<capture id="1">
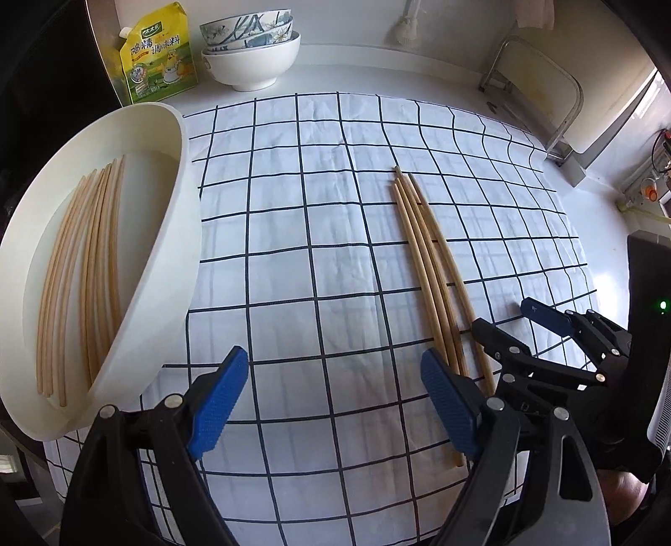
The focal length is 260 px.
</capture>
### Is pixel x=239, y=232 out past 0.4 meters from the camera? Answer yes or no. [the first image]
no

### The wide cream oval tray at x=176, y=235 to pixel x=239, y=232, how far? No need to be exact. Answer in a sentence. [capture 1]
A string stretched from the wide cream oval tray at x=176, y=235 to pixel x=239, y=232 would measure 0.08 meters.

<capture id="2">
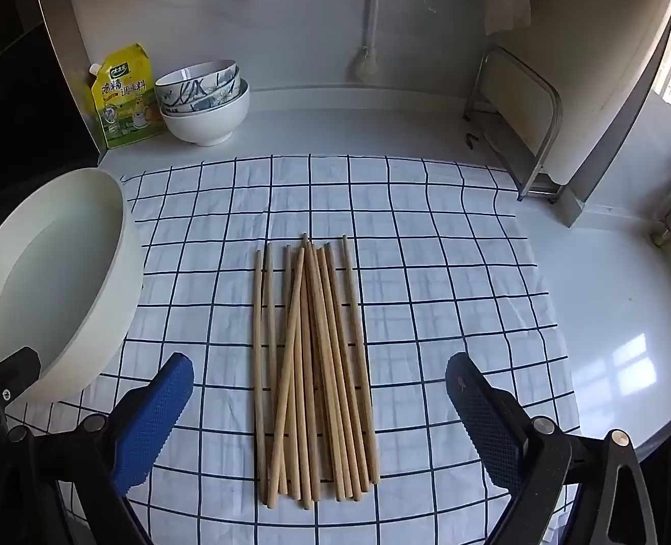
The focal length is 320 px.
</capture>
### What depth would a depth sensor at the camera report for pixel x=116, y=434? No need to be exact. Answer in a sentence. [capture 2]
The estimated depth of pixel x=116, y=434 from the camera is 0.06 meters.

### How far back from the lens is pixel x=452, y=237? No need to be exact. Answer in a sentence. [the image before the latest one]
The distance between the lens and pixel x=452, y=237 is 0.20 meters.

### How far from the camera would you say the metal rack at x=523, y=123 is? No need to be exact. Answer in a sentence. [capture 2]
Along the camera's viewing axis, the metal rack at x=523, y=123 is 0.34 meters out.

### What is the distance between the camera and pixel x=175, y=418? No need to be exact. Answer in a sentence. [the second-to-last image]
Pixel x=175, y=418 appears at a camera distance of 0.06 meters.

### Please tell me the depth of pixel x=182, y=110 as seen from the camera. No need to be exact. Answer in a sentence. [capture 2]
The estimated depth of pixel x=182, y=110 from the camera is 0.34 meters.

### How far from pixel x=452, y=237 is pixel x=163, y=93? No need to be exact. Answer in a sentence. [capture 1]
Pixel x=163, y=93 and pixel x=452, y=237 sit about 0.47 meters from each other.

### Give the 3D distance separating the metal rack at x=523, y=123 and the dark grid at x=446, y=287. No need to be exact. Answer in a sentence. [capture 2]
A string stretched from the metal rack at x=523, y=123 to the dark grid at x=446, y=287 would measure 0.27 meters.

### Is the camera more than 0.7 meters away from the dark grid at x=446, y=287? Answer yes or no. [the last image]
no

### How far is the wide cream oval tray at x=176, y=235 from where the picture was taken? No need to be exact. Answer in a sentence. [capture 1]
Measured from the camera, the wide cream oval tray at x=176, y=235 is 0.11 meters away.

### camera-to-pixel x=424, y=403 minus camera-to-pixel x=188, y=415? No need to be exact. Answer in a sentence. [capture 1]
Relative to the camera, pixel x=424, y=403 is deeper than pixel x=188, y=415 by 0.09 meters.

